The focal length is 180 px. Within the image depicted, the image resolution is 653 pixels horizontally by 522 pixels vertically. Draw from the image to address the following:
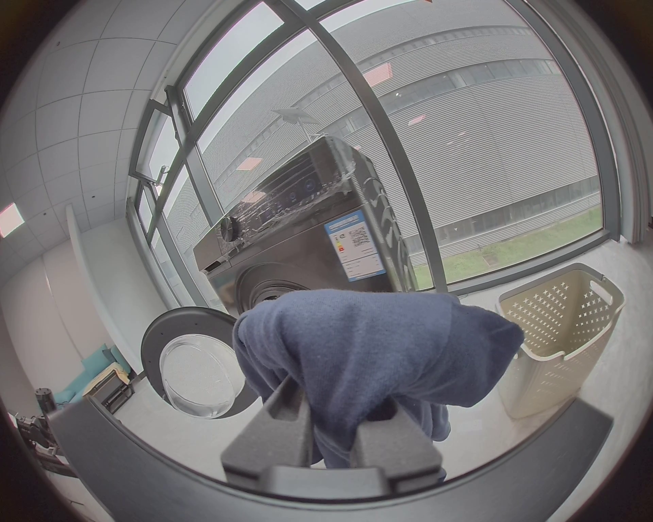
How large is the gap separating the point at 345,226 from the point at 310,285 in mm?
156

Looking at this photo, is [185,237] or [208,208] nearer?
[208,208]

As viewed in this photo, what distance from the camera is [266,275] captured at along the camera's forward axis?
0.413m

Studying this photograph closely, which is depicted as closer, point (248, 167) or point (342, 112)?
point (342, 112)

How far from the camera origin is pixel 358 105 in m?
0.789

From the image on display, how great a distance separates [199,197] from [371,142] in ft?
4.817

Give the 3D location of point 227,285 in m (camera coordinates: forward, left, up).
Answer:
(0.502, 0.311, -0.079)

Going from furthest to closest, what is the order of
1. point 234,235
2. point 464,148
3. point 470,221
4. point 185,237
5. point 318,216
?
1. point 185,237
2. point 470,221
3. point 464,148
4. point 234,235
5. point 318,216

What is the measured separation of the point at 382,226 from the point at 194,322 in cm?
58.7

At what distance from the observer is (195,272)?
83.71 inches

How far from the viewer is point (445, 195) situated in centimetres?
79.3

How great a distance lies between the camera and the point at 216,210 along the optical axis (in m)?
1.398

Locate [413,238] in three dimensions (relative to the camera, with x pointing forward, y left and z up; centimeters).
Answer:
(90.7, -47.2, 11.8)

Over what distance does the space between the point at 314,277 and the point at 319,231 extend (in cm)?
9.7

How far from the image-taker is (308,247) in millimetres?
318

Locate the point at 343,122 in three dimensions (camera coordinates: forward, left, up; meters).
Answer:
(0.861, -0.093, 0.795)

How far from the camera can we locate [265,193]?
307 millimetres

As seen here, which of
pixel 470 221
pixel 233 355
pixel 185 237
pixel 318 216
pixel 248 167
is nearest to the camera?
pixel 318 216

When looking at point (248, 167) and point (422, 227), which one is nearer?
point (422, 227)

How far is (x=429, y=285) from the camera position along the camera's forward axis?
39.09 inches

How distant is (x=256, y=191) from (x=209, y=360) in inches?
19.76

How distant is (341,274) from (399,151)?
0.719 metres

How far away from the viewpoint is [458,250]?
0.880m
